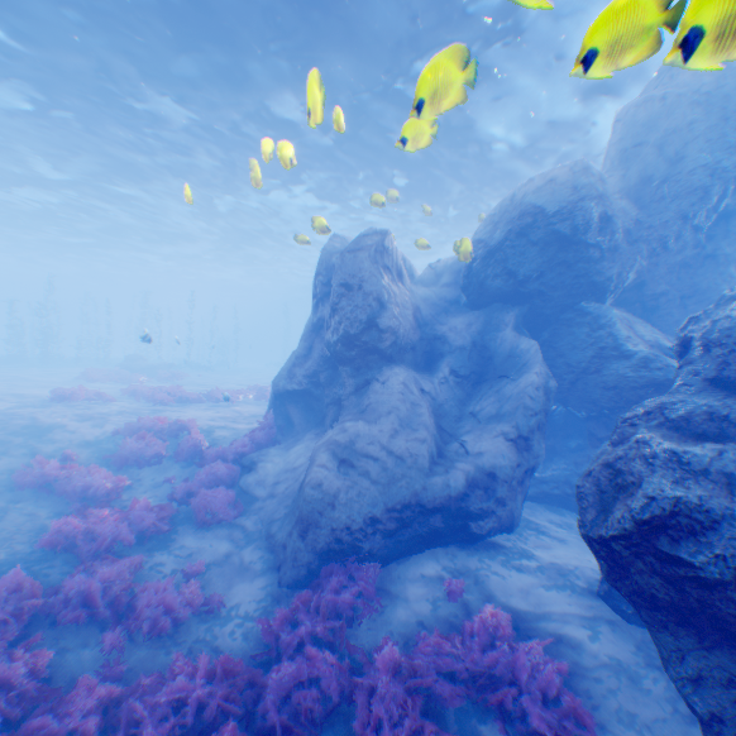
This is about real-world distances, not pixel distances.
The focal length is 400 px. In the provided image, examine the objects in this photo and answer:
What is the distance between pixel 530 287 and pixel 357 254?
4.77m

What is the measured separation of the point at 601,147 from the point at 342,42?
1237 cm

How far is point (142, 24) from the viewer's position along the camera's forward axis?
12.7 metres

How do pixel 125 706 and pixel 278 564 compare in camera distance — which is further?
pixel 278 564

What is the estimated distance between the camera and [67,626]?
659cm

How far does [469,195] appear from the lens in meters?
24.6

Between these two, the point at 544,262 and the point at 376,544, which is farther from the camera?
the point at 544,262

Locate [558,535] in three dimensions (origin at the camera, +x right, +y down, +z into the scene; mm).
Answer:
(4508, 4000, 9590)

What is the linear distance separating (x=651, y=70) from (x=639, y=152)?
3.97 meters

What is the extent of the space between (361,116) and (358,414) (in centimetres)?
1368

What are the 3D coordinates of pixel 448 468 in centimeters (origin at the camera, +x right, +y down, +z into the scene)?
(175, 222, 882)

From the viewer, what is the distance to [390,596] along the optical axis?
24.6 ft

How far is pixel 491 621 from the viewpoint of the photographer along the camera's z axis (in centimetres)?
655

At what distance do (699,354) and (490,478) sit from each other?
14.3 feet

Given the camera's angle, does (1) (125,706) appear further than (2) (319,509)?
No

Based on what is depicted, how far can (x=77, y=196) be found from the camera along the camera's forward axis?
2853 centimetres

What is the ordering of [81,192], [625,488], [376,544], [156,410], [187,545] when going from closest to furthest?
[625,488]
[376,544]
[187,545]
[156,410]
[81,192]

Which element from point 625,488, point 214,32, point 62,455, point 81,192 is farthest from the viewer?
point 81,192

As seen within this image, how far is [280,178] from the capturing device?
23679mm

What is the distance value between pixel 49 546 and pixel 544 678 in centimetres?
940

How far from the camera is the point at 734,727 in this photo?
13.5ft

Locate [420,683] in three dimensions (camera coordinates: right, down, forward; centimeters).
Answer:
(77, 466, 582)

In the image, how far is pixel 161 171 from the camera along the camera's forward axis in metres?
23.5
